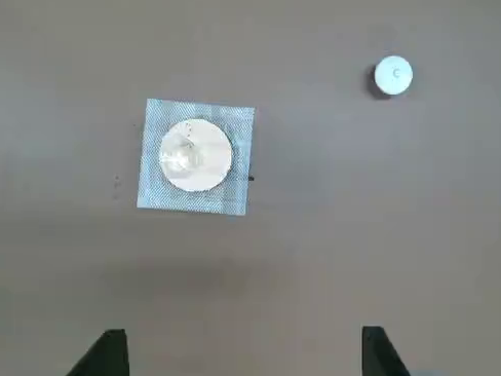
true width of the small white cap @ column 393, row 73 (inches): 2.0
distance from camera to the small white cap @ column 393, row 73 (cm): 55.1
